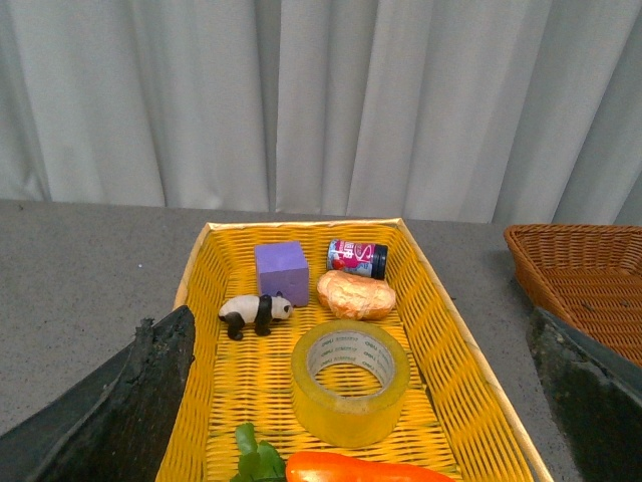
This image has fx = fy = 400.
To centre the yellow basket @ (459, 429), which direction would be counterproductive to pan, right or left?
=> left
To slide the yellow basket @ (459, 429) to the nearest side edge of the photo, which way should it move, right or left?
=> right
